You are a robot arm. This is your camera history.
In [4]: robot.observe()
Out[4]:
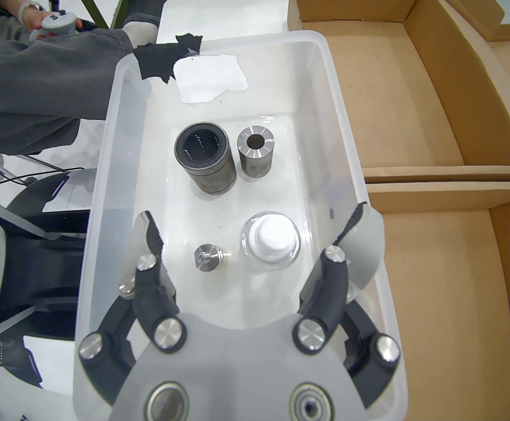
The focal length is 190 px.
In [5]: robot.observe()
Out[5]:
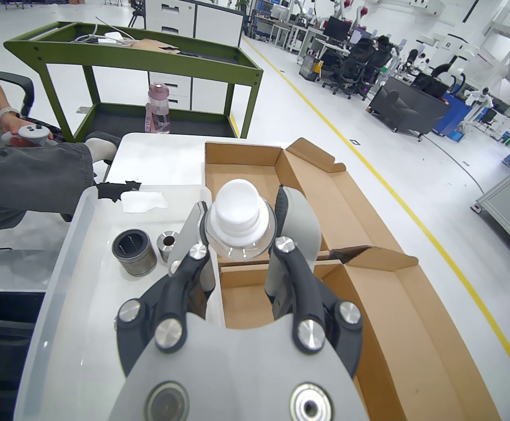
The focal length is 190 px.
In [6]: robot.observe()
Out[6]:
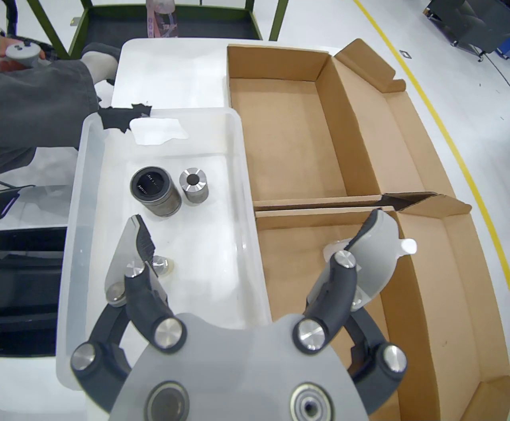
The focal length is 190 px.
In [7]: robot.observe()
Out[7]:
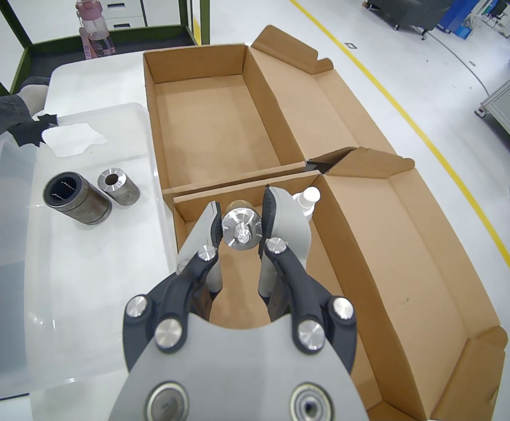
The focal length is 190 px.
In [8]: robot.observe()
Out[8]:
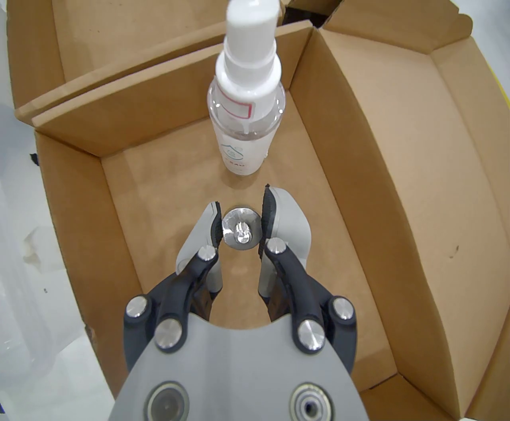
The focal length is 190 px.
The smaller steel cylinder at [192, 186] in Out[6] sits 10.5 inches from the camera.
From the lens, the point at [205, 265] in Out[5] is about 3.4 inches away.
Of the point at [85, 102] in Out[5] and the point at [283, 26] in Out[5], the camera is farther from the point at [283, 26] in Out[5].
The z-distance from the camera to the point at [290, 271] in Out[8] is 3.1 inches.
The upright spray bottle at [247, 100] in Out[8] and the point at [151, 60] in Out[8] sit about 4.1 inches from each other.
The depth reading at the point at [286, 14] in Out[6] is 62.8 inches.
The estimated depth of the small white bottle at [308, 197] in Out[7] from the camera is 6.9 inches.
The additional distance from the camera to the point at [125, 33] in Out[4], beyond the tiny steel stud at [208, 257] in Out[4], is 8.4 inches.
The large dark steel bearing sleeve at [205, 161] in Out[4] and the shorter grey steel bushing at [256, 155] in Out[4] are 2.0 inches apart.
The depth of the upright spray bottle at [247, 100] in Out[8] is 2.9 inches.
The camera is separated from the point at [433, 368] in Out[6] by 8.3 inches.
